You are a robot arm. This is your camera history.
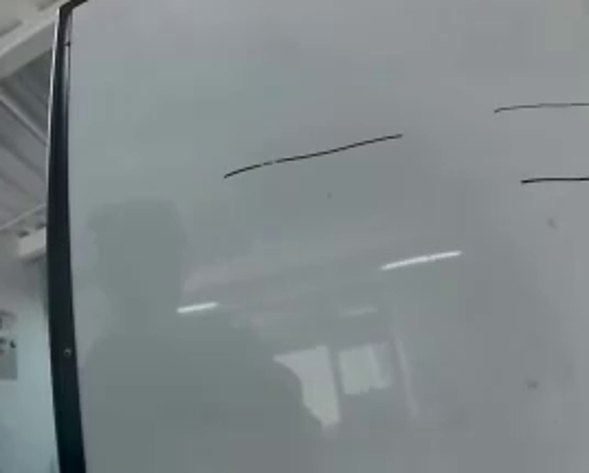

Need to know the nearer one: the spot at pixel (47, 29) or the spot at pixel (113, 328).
spot at pixel (113, 328)
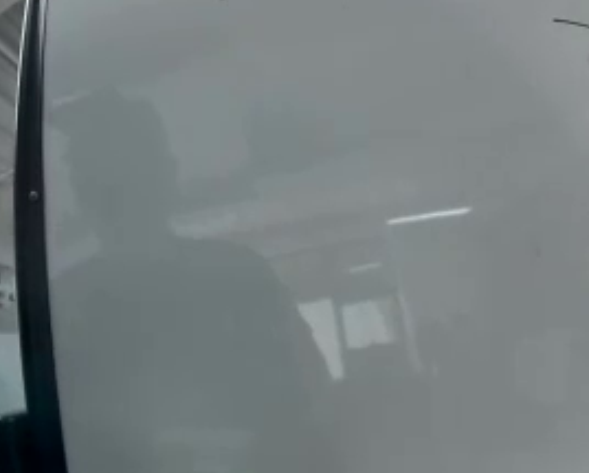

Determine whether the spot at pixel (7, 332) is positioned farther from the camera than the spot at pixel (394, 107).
yes
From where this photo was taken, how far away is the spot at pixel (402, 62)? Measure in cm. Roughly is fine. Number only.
18
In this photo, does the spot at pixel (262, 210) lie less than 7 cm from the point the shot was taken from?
no
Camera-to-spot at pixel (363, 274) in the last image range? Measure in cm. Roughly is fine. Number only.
15
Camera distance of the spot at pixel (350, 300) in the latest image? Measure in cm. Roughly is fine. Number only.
14
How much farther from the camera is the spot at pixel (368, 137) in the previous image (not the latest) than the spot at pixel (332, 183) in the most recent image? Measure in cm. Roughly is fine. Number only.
10
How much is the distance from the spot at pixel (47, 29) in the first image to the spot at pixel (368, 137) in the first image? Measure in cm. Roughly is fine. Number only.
185
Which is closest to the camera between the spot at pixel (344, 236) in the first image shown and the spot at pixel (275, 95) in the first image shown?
spot at pixel (344, 236) in the first image shown
